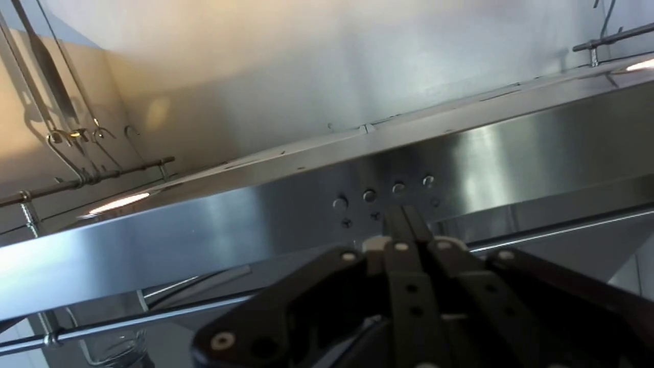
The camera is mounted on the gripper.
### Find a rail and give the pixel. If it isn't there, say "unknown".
(194,309)

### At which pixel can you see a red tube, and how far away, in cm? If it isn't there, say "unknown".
unknown

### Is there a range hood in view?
yep

